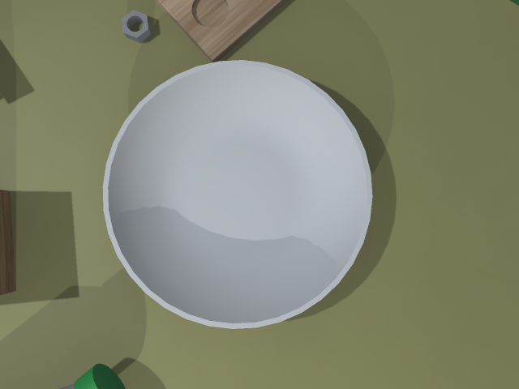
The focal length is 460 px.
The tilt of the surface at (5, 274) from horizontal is 90°.
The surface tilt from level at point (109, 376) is 90°.
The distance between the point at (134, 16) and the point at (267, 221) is 6 inches.
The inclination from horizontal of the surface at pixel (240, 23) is 0°.
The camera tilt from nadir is 4°.
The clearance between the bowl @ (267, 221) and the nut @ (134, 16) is 2 inches.
